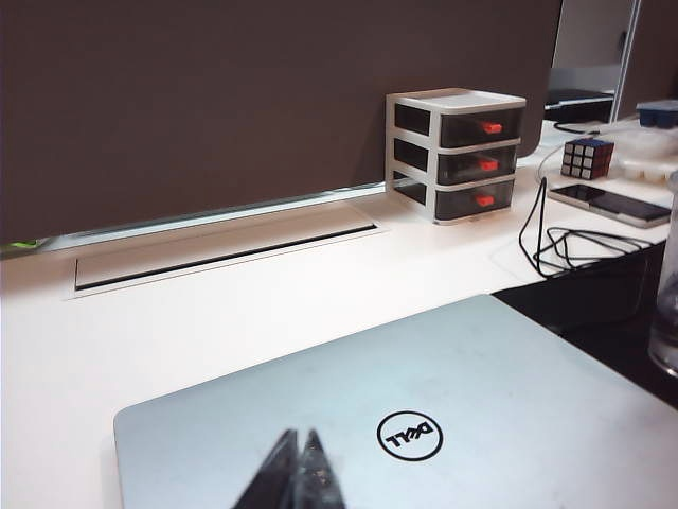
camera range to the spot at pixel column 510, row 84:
811 mm.
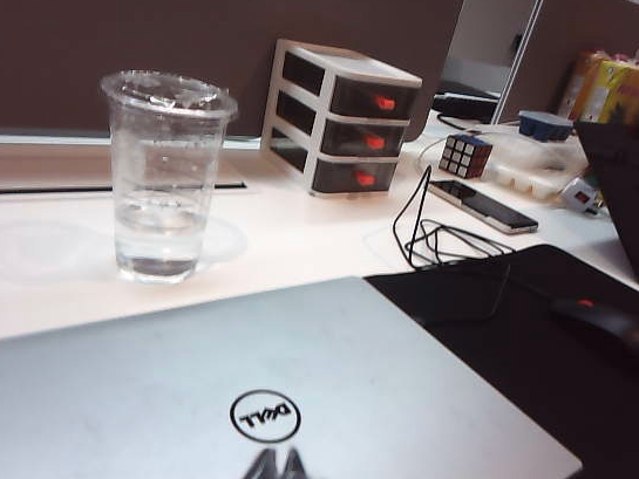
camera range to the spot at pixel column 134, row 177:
385 mm.
